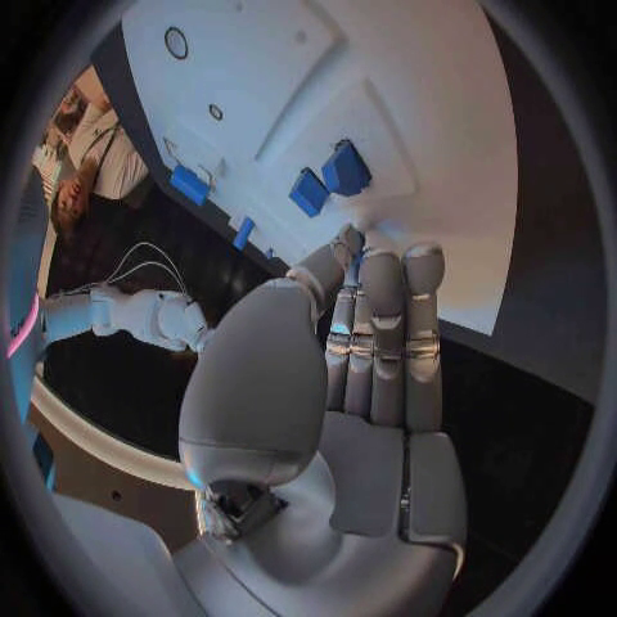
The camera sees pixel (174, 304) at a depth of 30.3 centimeters.
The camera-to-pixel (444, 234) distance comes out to 8.5 centimeters.
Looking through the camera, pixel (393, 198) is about 8.8 centimeters away.
